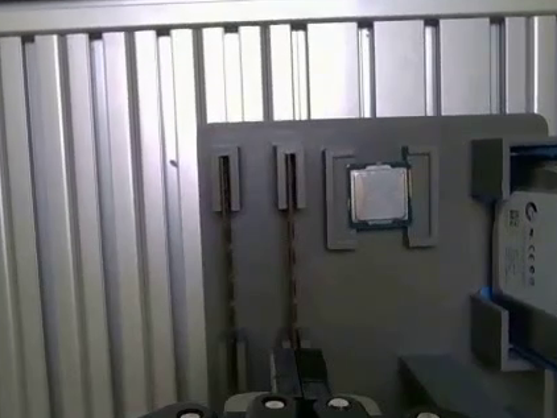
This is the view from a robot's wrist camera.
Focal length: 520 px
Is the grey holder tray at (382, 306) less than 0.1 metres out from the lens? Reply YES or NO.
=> NO.
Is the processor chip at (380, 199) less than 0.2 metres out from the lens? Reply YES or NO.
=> NO.
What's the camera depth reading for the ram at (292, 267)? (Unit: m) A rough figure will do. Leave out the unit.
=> 0.31
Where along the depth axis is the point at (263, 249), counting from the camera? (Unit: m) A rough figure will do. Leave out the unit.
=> 0.31
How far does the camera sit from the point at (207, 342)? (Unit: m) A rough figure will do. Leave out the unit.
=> 0.31
